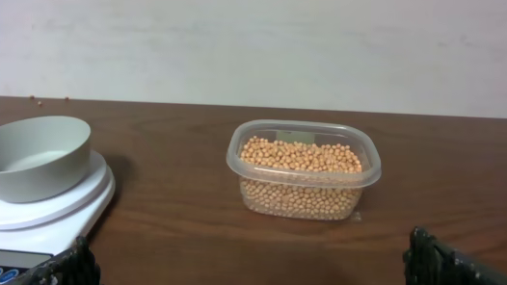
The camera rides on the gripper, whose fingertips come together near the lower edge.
<question>Distance from the end of the fingers to the bowl near (26, 159), please. Answer in metres. Digits only.</question>
<answer>0.373</answer>
<question>What's the lateral misalignment of the scale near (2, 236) relative to the jaws? Answer in metres. Digits only. Use signs: + is right.</question>
<answer>-0.230</answer>
<question>Approach-axis distance from fingertips to the scale, please. Answer in metres. Digits only.</question>
<answer>0.162</answer>
